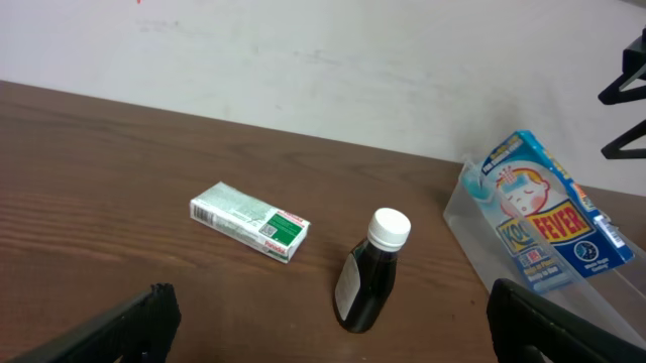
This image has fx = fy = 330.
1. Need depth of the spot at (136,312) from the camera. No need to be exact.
Close to 8cm.
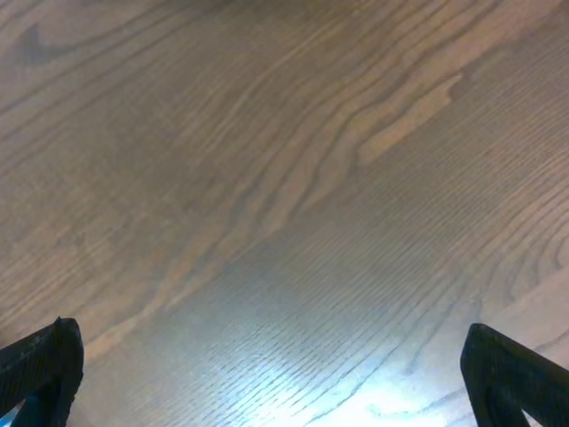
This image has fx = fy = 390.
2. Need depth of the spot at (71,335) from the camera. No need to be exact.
Close to 9cm.
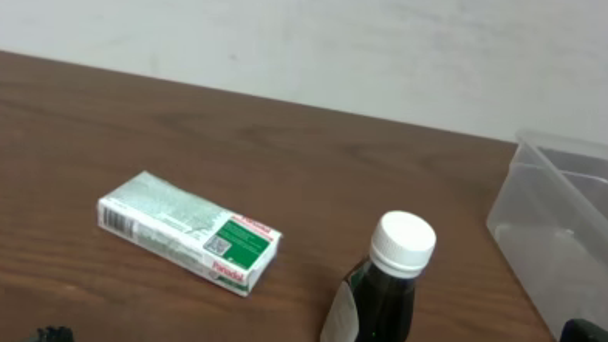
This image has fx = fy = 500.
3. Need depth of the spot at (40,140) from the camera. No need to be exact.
Close to 44cm.
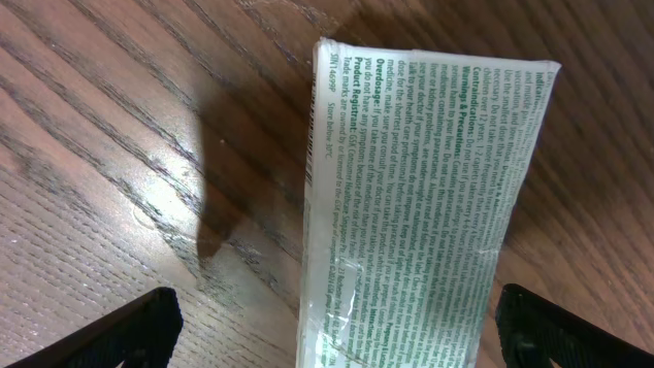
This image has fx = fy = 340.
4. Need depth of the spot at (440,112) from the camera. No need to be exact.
Close to 9cm.
